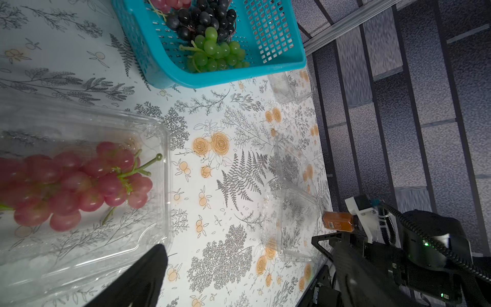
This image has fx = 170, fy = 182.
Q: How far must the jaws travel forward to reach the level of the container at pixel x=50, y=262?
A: 0.034 m more.
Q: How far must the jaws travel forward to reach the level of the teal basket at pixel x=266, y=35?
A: 0.413 m more.
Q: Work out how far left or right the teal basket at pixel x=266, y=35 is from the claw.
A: Close to 0.044 m right.
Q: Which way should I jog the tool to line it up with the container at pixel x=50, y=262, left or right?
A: Left for the container at pixel x=50, y=262.
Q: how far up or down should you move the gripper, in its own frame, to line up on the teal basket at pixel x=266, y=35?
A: Move the gripper 0.134 m up.
